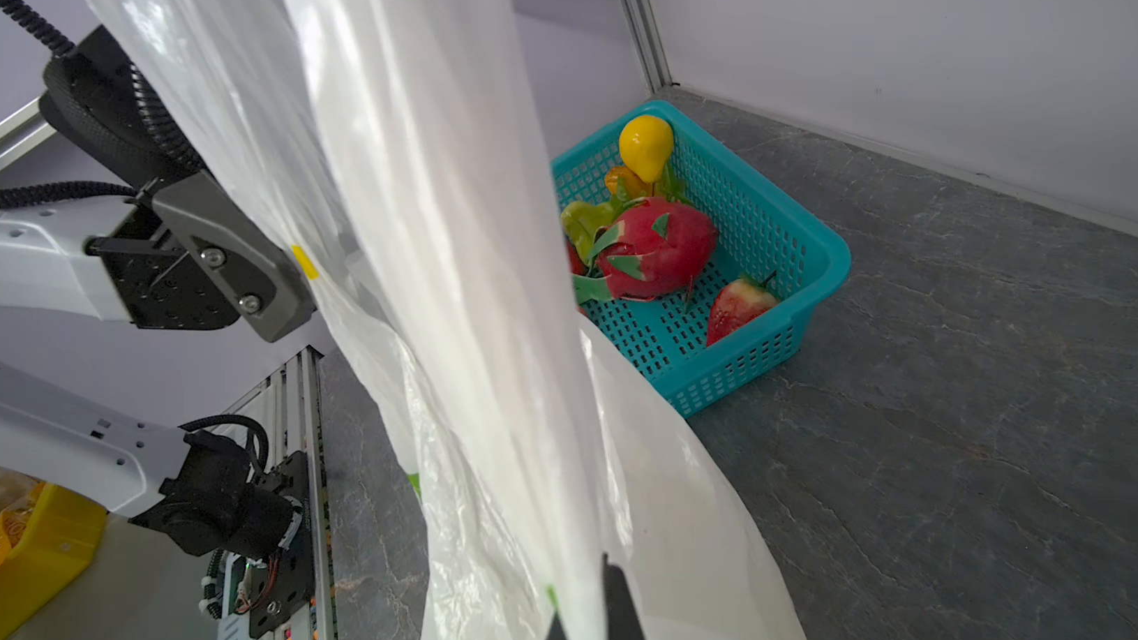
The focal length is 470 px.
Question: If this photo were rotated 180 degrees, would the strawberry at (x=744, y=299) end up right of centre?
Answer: no

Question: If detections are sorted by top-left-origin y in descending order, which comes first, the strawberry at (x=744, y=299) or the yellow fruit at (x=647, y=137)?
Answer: the strawberry

